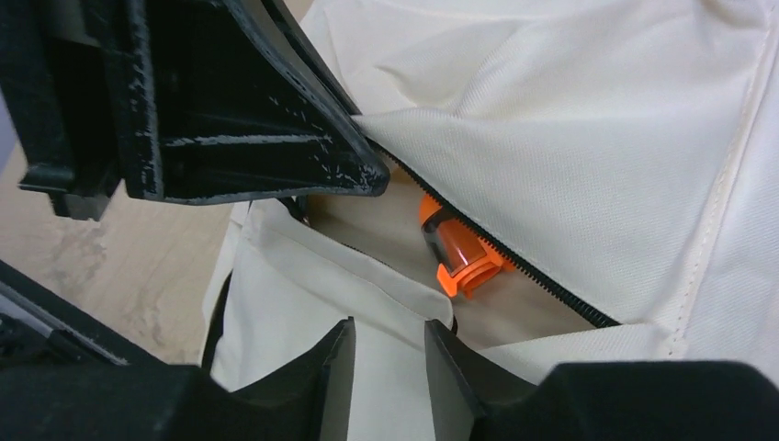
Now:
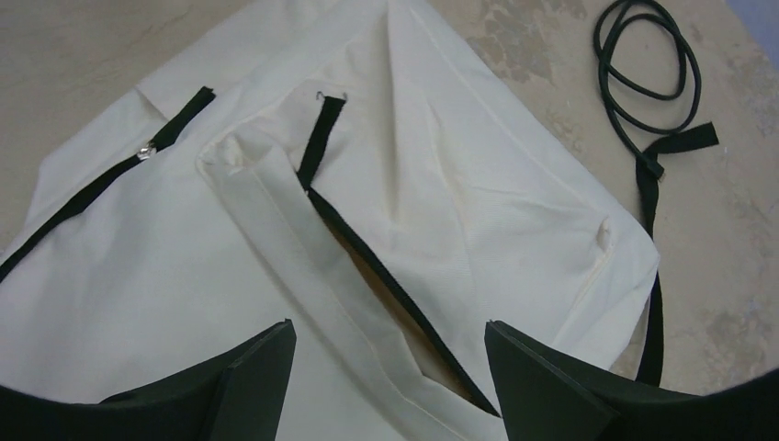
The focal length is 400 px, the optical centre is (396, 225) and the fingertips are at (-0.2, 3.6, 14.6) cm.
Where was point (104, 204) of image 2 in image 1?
[228, 314]
